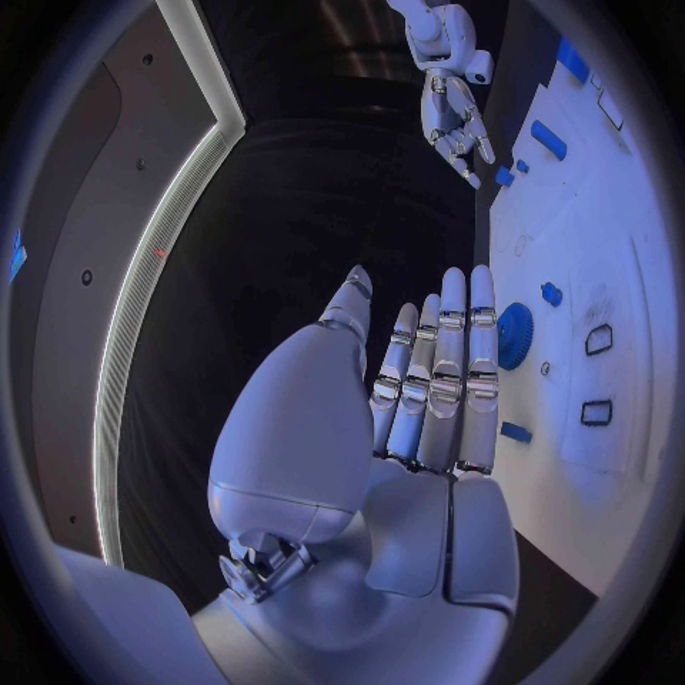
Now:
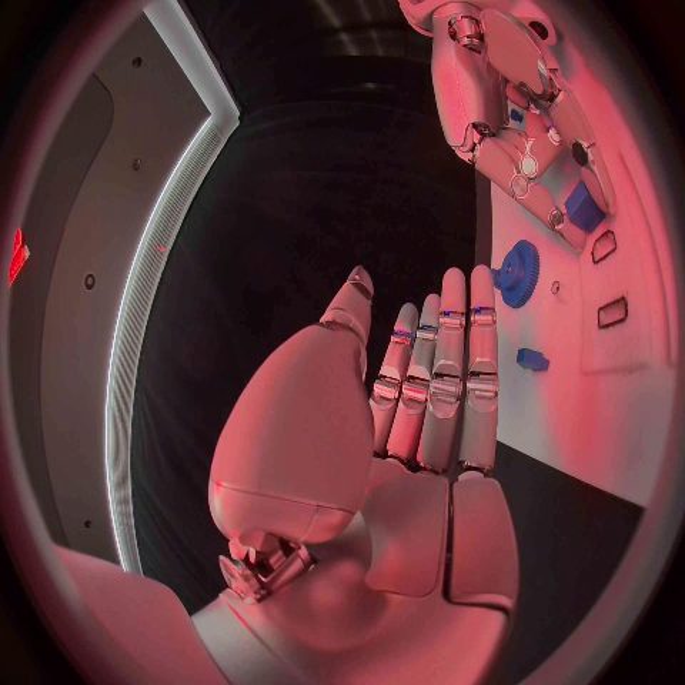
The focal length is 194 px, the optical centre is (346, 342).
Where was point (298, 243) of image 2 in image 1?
[295, 262]
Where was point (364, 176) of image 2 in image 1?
[364, 199]
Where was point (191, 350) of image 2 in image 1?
[184, 357]
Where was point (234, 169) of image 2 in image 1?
[237, 177]
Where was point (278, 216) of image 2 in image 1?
[277, 232]
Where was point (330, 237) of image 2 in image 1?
[327, 259]
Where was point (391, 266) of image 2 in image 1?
[386, 294]
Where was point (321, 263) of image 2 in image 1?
[317, 285]
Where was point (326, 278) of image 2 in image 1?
[320, 301]
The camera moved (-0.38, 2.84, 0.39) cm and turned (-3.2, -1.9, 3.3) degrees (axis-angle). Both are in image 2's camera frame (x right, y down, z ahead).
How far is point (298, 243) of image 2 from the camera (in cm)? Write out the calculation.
Match in image 1: (295, 262)
Lens distortion: too large to triangulate
Depth ≈ 68.3 cm
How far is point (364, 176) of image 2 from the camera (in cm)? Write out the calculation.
Match in image 1: (364, 199)
Lens distortion: too large to triangulate
Depth ≈ 65.9 cm
